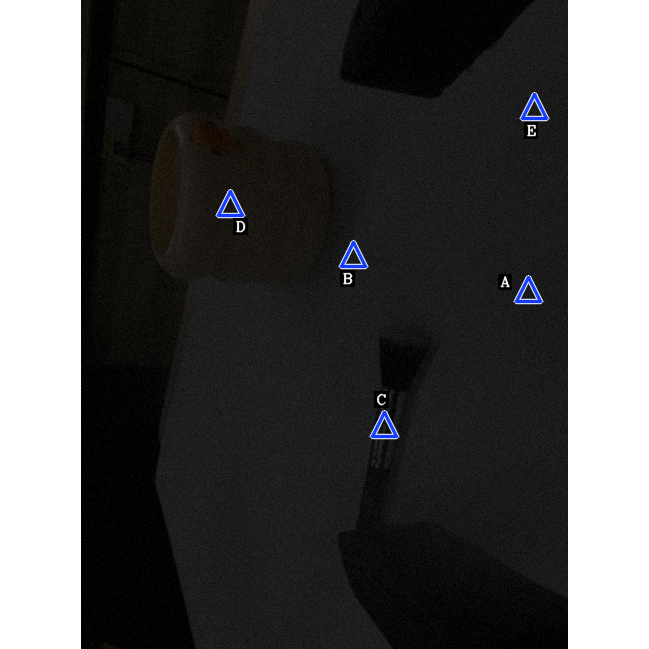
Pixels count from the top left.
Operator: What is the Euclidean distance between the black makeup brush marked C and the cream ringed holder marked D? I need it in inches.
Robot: roughly 5.9 inches
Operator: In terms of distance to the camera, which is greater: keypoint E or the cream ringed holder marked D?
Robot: the cream ringed holder marked D
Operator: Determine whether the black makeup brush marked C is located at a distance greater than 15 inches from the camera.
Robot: no
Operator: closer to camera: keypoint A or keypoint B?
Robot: keypoint A
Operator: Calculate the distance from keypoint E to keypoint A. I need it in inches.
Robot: roughly 2.9 inches
